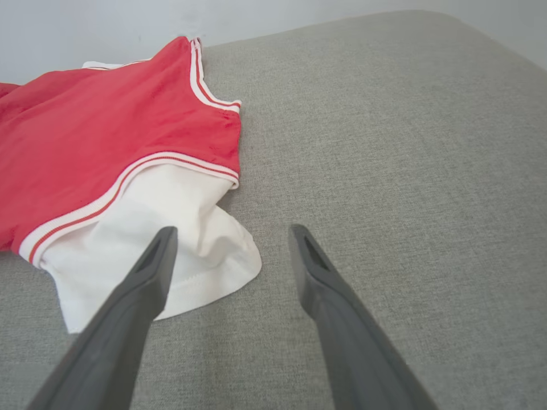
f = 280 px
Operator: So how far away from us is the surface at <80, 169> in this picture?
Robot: The camera is 20.9 centimetres from the surface at <80, 169>.
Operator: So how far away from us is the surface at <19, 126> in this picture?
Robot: The camera is 26.5 centimetres from the surface at <19, 126>.
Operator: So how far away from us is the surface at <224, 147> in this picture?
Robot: The camera is 20.6 centimetres from the surface at <224, 147>.
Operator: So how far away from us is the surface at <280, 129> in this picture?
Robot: The camera is 22.8 centimetres from the surface at <280, 129>.
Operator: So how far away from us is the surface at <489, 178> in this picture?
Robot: The camera is 18.8 centimetres from the surface at <489, 178>.
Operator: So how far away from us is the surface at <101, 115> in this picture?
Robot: The camera is 25.5 centimetres from the surface at <101, 115>.
